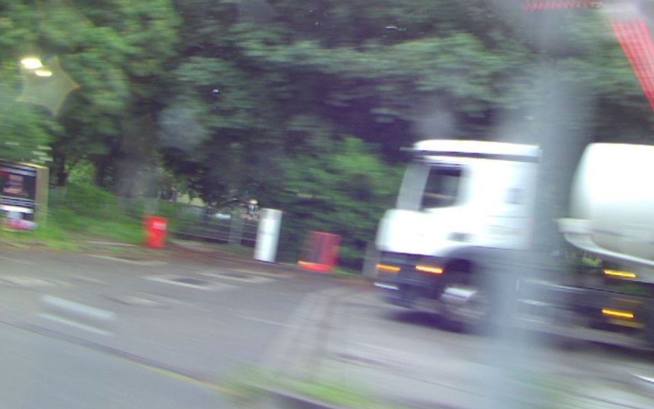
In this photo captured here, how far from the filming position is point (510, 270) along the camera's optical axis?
16.5 feet

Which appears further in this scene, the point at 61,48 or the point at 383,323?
the point at 61,48

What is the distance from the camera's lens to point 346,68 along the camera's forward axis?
18.9 meters

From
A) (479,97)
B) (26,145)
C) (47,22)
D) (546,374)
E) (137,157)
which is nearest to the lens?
(546,374)

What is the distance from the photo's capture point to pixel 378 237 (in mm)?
19003

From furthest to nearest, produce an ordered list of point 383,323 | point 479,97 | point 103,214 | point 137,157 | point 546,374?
point 137,157 > point 103,214 > point 479,97 > point 383,323 > point 546,374

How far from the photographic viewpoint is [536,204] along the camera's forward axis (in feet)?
16.3

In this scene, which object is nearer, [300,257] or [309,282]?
[309,282]

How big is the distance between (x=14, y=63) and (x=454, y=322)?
11324 millimetres

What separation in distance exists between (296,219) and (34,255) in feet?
24.4

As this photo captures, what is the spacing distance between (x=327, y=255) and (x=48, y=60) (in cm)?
809

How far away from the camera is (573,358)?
402 inches

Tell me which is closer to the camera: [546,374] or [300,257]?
[546,374]

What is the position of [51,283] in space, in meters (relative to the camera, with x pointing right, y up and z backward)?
(-4.03, -1.13, -10.76)

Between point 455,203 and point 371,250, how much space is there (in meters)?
7.31

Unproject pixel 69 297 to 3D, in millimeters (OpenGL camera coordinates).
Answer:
(-3449, -1222, -9842)

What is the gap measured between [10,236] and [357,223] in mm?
8128

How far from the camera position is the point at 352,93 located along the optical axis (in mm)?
22822

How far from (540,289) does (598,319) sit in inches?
297

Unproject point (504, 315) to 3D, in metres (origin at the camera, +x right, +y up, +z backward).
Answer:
(1.28, -0.76, -5.00)

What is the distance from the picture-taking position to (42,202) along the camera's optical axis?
1702 cm

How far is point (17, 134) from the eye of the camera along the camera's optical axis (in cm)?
1570

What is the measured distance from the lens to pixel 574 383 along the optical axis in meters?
7.98
